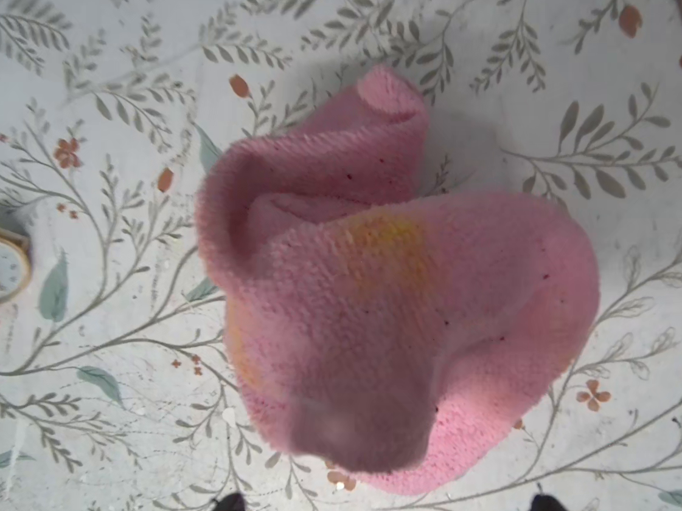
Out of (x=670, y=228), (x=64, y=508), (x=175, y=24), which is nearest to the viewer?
(x=670, y=228)

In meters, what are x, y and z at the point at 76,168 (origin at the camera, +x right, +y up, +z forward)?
(-0.117, 0.036, 0.206)

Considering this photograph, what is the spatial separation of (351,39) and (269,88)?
3.9cm

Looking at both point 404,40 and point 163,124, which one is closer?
point 404,40

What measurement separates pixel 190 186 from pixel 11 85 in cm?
9.5

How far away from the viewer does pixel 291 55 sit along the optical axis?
18.0cm

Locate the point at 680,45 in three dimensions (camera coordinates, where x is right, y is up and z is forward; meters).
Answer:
(0.128, 0.074, 0.143)

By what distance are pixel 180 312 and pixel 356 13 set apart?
0.142 meters

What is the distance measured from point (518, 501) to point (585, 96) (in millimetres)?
158

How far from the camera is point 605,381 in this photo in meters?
0.152

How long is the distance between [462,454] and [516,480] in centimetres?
5.0

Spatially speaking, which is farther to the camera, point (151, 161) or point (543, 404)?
point (151, 161)

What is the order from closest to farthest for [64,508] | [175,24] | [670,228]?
1. [670,228]
2. [175,24]
3. [64,508]

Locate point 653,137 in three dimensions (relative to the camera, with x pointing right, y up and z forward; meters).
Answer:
(0.121, 0.043, 0.146)

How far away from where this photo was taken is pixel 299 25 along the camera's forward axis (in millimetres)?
179

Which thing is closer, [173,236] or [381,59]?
[381,59]

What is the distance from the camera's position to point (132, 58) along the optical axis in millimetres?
197

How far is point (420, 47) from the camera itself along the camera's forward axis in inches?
6.59

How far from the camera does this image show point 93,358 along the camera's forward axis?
207 mm

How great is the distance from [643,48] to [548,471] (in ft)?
0.531

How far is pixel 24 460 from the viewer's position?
218 mm

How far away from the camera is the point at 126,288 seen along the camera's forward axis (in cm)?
20.2

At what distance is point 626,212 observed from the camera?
0.489ft
